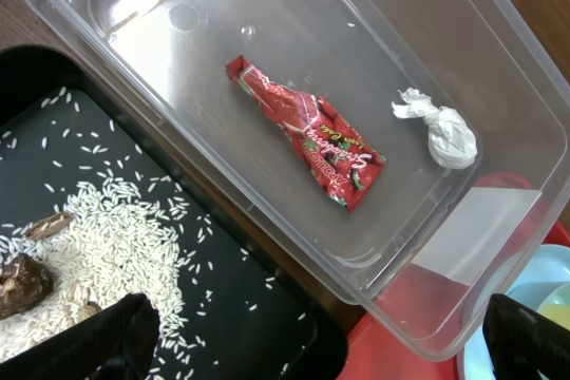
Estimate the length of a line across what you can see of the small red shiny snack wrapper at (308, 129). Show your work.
Real size: about 13.4 cm
Edges: (237, 59), (368, 188)
Apparent size = sqrt((368 - 237)^2 + (188 - 59)^2) = 184 px
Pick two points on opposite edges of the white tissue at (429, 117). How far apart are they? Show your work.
Real size: about 7.9 cm
Edges: (406, 91), (471, 164)
Apparent size = sqrt((471 - 406)^2 + (164 - 91)^2) = 98 px
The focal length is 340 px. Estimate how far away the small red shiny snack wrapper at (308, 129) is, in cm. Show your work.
Depth = focal length * real size / apparent size = 340 * 13.4 / 184 = 24.8 cm
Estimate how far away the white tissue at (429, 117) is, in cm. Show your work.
Depth = focal length * real size / apparent size = 340 * 7.9 / 98 = 27.4 cm
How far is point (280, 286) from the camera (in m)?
0.25
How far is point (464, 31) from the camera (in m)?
0.23
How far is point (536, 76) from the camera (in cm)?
21.3
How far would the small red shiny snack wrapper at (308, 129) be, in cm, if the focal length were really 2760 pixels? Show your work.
Depth = focal length * real size / apparent size = 2760 * 13.4 / 184 = 201.0 cm
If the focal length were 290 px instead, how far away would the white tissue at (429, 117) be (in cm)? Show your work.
Depth = focal length * real size / apparent size = 290 * 7.9 / 98 = 23.4 cm
